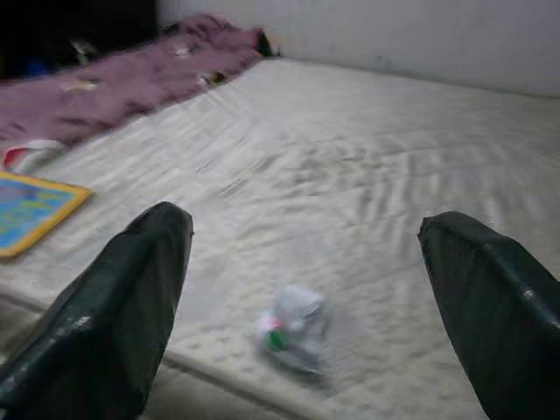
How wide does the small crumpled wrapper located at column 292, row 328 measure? Roughly 6.6 cm.
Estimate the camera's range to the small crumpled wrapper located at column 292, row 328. Roughly 34.9 cm.
